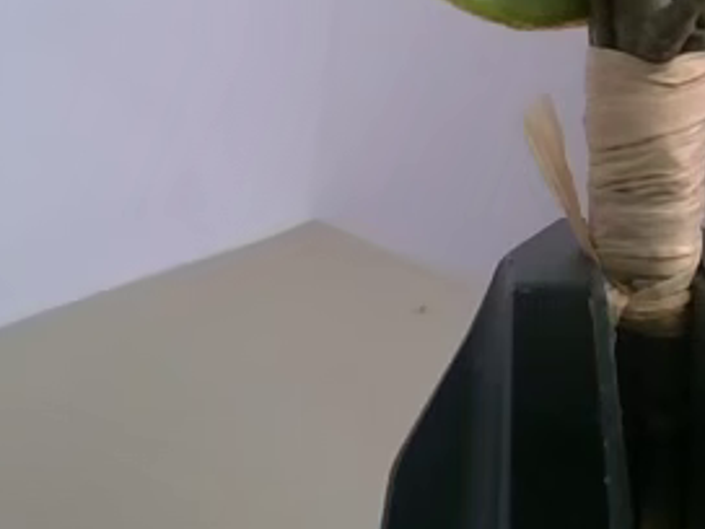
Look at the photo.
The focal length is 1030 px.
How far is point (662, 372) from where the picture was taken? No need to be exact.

0.08m

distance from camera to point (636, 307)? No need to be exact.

0.08m

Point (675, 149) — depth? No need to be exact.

0.08m

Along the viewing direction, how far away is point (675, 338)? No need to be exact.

0.08m

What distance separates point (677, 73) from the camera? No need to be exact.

0.08m

